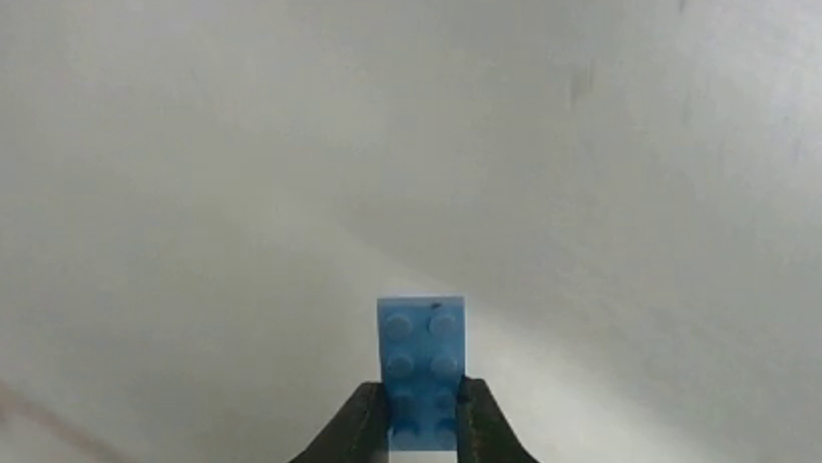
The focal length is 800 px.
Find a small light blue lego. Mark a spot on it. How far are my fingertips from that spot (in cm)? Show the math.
Where the fingertips would meet: at (425, 398), depth ≈ 14.9 cm
Small light blue lego: at (420, 329), depth ≈ 14.4 cm
Forward = object depth - fingertip depth = 14.4 - 14.9 = -0.5 cm
Right of the fingertips ≈ -0.1 cm
Down from the fingertips ≈ -1.3 cm
Straight-line distance = √(forward² + right² + down²) = √((-0.5)² + (-0.1)² + (-1.3)²) = 1.4 cm
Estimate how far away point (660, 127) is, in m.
0.215
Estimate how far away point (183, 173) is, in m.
0.237
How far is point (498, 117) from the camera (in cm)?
22.1
